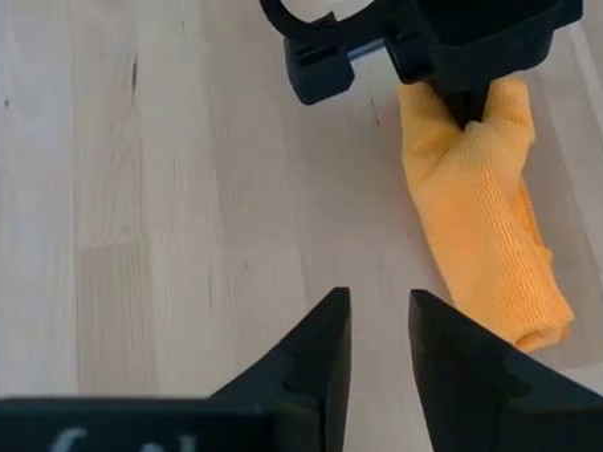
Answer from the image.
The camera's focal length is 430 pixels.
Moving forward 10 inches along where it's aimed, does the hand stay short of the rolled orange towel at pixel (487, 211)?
No
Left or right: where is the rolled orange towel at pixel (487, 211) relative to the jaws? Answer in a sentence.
Aligning the TCP with the rolled orange towel at pixel (487, 211) requires a shift to the right.
